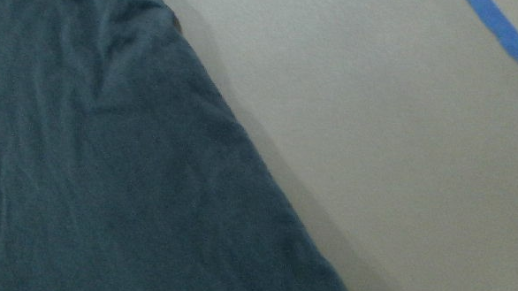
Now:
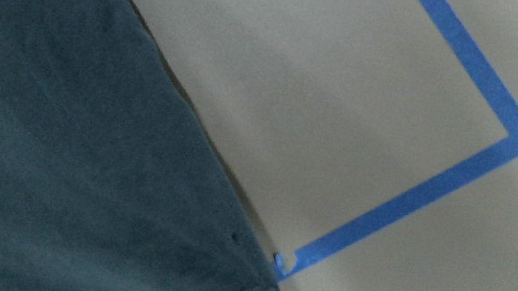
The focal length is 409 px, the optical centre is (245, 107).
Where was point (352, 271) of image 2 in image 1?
out of view
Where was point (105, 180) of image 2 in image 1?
out of view
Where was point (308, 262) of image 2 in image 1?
out of view
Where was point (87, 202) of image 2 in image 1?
out of view
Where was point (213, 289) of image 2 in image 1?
out of view
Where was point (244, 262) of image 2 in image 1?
out of view
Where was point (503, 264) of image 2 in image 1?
out of view
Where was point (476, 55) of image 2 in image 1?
out of view
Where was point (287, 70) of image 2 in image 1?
out of view
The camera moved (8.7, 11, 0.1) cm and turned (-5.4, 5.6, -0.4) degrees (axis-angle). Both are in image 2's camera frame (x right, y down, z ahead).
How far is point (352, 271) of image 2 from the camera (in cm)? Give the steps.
Same point in image 1: out of view, so can't triangulate
Depth by eye ≈ 19.5 cm
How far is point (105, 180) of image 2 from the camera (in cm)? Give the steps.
Same point in image 1: out of view, so can't triangulate
Depth by eye ≈ 20.6 cm
